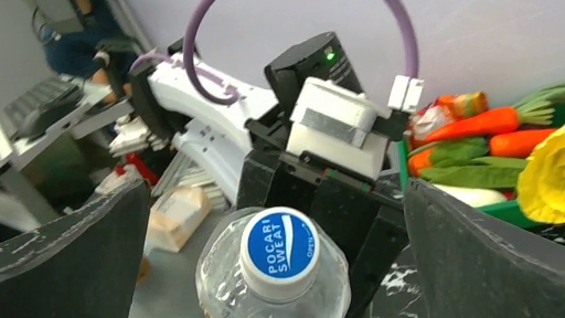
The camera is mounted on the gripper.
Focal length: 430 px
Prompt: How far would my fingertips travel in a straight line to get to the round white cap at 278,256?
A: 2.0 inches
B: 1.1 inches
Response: B

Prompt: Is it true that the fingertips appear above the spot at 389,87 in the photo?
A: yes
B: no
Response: B

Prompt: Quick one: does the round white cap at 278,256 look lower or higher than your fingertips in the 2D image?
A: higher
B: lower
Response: B

